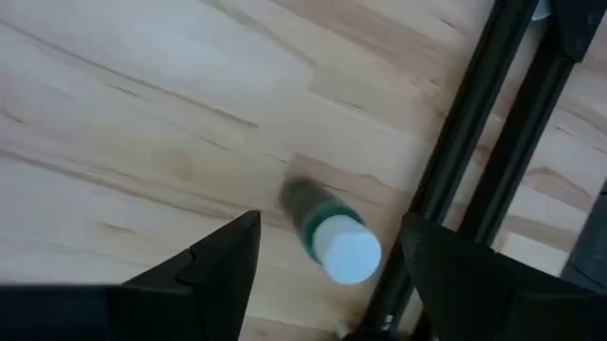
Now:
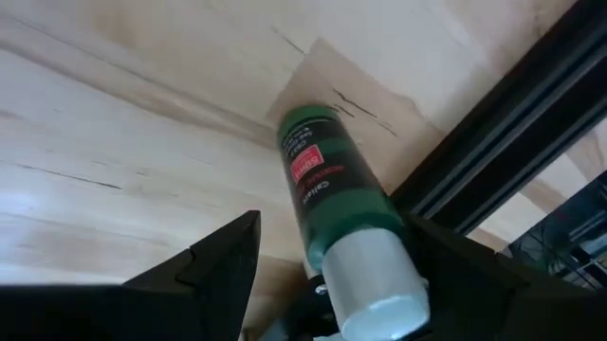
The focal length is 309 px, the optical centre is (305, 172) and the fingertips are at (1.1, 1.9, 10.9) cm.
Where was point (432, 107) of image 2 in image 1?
[392, 178]
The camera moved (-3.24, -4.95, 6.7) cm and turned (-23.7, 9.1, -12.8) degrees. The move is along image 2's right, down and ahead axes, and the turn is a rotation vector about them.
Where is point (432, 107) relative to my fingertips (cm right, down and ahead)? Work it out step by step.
Match in image 1: (392, 178)
Lens distortion: small
Without the rotation = (392, 178) rotated by (23.7, -9.1, 12.8) degrees = (356, 62)
Parallax in x = 356 - 432 = -76 px
Pixels from centre = 356 - 305 = 51 px
Depth = (focal length × move right - pixels from centre × move ahead) / parallax = (309 × (-3.24) - 51 × 6.7) / (-76) = (-1001.16 - 341.7) / (-76) = -1342.86 / (-76) = 17.7 cm
Right of the camera = (x - centre x) × depth / focal length = (432 - 305) × 17.7 / 309 = 7.3 cm
Down from the camera = (y - centre y) × depth / focal length = (107 - 172) × 17.7 / 309 = -3.7 cm
Offset = (right, down, depth) - fingertips = (7.3, -3.7, 17.7) - (1.1, 1.9, 10.9) = (6.2, -5.6, 6.8) cm
If I closed now, would that point be between the fingertips? no
